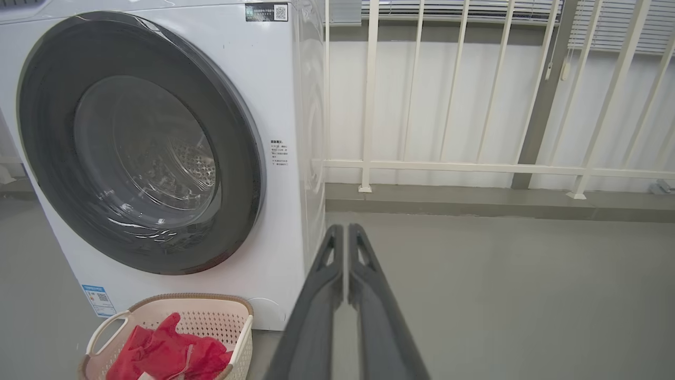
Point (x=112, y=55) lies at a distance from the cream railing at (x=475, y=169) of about 1357 millimetres.
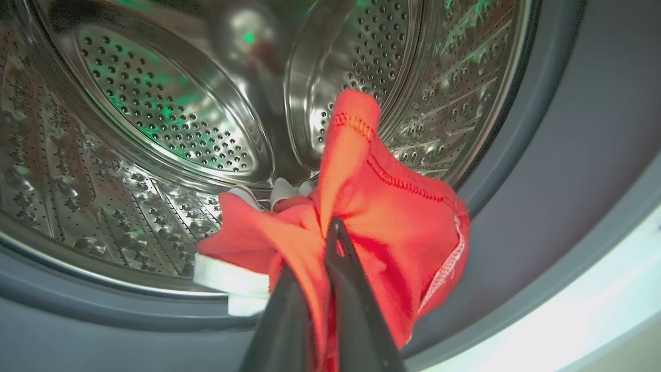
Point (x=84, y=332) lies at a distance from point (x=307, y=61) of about 347 millimetres.
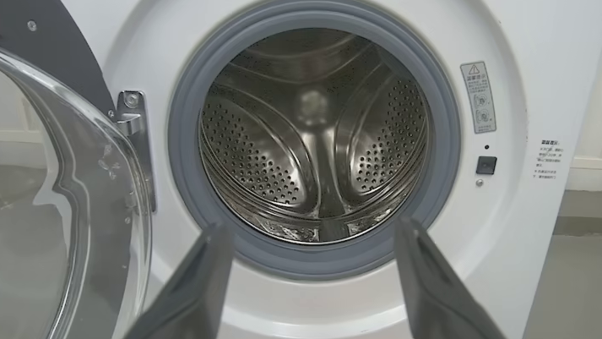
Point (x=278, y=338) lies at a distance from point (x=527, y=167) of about 362 millimetres.
